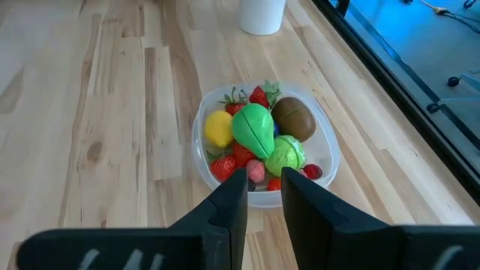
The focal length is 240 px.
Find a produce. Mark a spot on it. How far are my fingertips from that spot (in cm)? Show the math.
Where the fingertips would meet: pixel (267, 178), depth ≈ 10.9 cm
Produce: pixel (252, 131), depth ≈ 27.9 cm
Ahead = object depth − fingertip depth = 27.9 − 10.9 = 17.0 cm
Right of the fingertips ≈ -0.1 cm
Down from the fingertips ≈ -2.4 cm
Total distance = √(ahead² + right² + down²) = √(17.0² + (-0.1)² + (-2.4)²) = 17.2 cm
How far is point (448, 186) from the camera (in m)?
0.329
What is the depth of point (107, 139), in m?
0.331
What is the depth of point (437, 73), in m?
2.080
